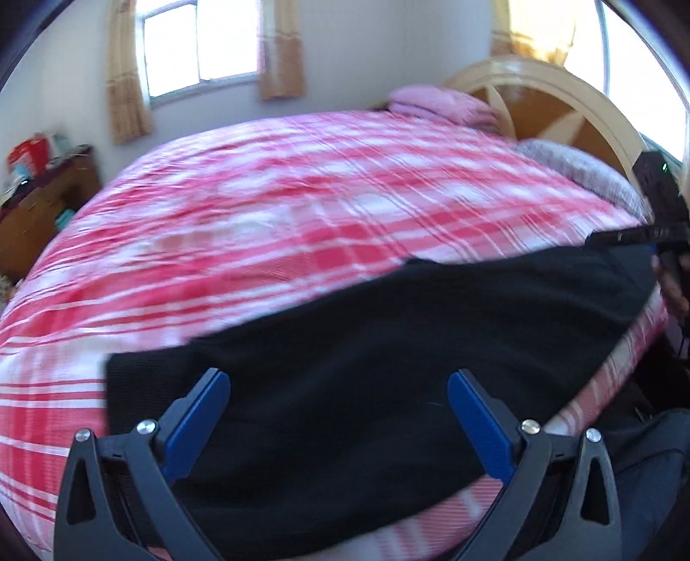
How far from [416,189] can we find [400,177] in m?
0.050

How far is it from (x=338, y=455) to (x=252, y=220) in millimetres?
263

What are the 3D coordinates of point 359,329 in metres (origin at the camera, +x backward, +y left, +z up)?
(-0.168, -0.015, -0.023)

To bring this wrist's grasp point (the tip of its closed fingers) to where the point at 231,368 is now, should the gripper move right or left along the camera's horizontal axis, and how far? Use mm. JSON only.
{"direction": "left", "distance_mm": 61}

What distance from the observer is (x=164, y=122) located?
1.465 m

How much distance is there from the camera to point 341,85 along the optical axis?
1.733m

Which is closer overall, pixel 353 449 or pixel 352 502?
pixel 352 502

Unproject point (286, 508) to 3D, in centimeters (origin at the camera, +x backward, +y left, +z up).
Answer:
(-9.4, 2.4, -10.3)

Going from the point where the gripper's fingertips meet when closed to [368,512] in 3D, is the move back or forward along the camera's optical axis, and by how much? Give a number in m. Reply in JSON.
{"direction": "back", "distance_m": 0.036}

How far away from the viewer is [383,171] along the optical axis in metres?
0.421

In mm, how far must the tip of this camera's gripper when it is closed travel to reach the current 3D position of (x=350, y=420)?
35

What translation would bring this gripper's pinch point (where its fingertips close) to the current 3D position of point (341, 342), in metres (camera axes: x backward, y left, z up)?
(-0.032, -0.003, 0.005)

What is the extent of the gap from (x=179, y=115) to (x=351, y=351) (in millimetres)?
2362

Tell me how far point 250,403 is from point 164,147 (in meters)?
1.321

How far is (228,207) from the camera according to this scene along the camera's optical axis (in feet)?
1.051

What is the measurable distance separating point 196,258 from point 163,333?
9.6 cm

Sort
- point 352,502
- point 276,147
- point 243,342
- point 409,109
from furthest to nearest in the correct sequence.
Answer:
point 409,109 → point 276,147 → point 243,342 → point 352,502

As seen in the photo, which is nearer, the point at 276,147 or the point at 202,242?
the point at 202,242

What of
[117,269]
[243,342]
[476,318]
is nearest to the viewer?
[243,342]

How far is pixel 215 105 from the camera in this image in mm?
1549

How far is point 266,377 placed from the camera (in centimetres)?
14.3

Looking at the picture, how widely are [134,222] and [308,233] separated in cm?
29.5

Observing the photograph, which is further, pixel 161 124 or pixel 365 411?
pixel 161 124

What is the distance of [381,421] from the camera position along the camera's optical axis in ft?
0.433

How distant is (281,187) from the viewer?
36.5cm

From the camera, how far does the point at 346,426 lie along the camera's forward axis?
0.129 m

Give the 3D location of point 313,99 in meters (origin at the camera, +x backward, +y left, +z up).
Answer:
(-1.763, 0.194, 1.620)
